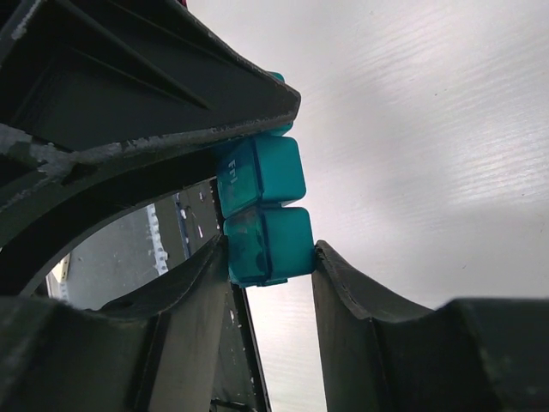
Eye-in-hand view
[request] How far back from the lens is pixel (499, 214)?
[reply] approximately 0.185 meters
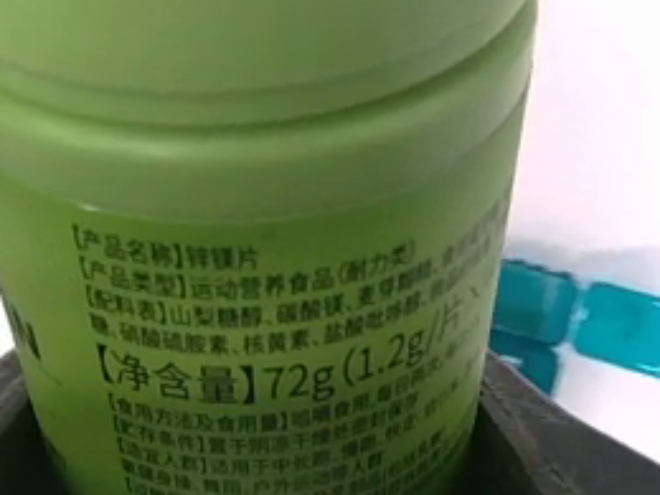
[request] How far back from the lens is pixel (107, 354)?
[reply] approximately 0.081 meters
